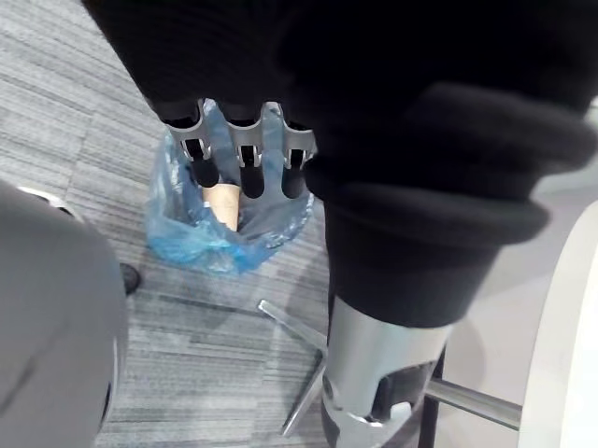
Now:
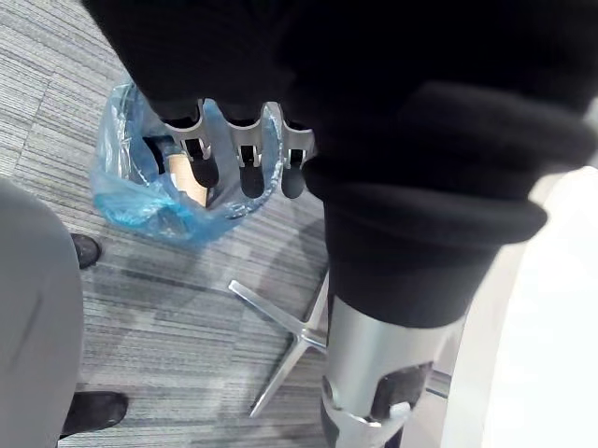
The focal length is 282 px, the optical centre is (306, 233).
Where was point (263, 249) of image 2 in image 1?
[289, 268]
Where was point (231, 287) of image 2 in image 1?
[260, 306]
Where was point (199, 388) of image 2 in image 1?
[233, 409]
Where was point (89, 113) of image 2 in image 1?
[127, 148]
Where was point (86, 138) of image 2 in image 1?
[125, 172]
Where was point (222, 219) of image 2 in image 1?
[263, 249]
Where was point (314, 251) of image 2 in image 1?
hidden
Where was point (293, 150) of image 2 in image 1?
on the gripper
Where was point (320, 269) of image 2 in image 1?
hidden
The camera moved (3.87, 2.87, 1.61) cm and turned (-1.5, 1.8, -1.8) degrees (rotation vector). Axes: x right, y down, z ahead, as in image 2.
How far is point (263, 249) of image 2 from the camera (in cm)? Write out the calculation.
In image 1: (289, 268)
Lens distortion: small
With the camera's turn undone = (289, 268) rotated by (1.5, -1.8, 1.8) degrees = (279, 260)
Parallax in x = 279 - 263 = 16 px
Pixels from centre = 279 - 306 = -27 px
Depth = (focal length * move right - pixels from centre * move ahead) / parallax = (282 * 3.87 - (-27) * 1.61) / 16 = (1091.34 - (-43.47)) / 16 = 1134.81 / 16 = 70.9 cm
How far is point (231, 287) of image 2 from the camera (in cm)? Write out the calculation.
In image 1: (260, 306)
Lens distortion: small
With the camera's turn undone = (260, 306) rotated by (1.5, -1.8, 1.8) degrees = (249, 297)
Parallax in x = 249 - 231 = 18 px
Pixels from centre = 249 - 306 = -57 px
Depth = (focal length * move right - pixels from centre * move ahead) / parallax = (282 * 3.87 - (-57) * 1.61) / 18 = (1091.34 - (-91.77)) / 18 = 1183.11 / 18 = 65.7 cm
